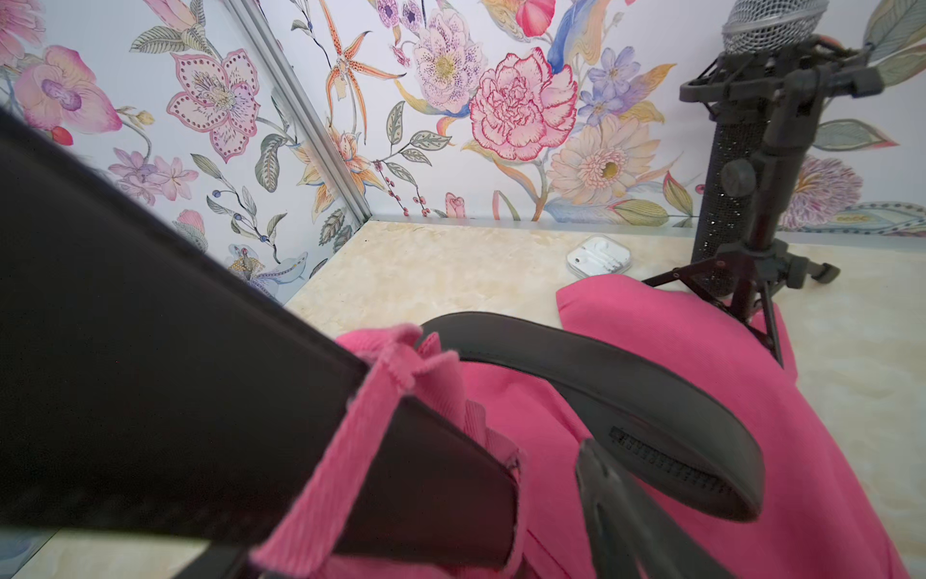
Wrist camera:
Depth to the small white earphone case at x=599, y=255, please. Tell me briefly.
Roughly 15.2 inches from the viewpoint.

To center the gripper on the small white earphone case at x=599, y=255, go left or right? Tell me briefly.
My answer: right.

